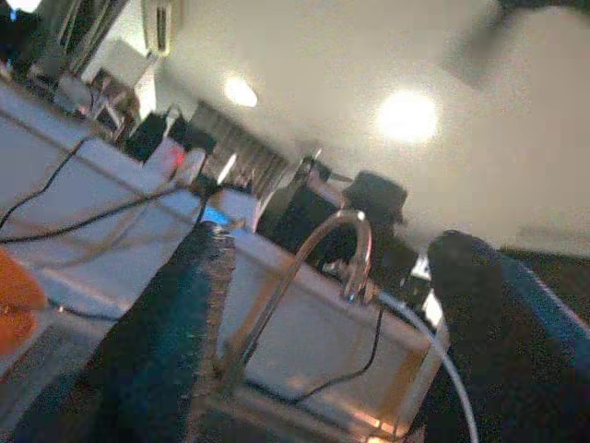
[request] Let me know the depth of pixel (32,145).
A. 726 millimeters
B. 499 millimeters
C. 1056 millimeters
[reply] B. 499 millimeters
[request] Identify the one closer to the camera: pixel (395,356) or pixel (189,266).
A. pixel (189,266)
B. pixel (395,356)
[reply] A. pixel (189,266)
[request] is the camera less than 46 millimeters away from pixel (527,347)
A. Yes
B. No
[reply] B. No
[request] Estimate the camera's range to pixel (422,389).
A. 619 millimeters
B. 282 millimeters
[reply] A. 619 millimeters
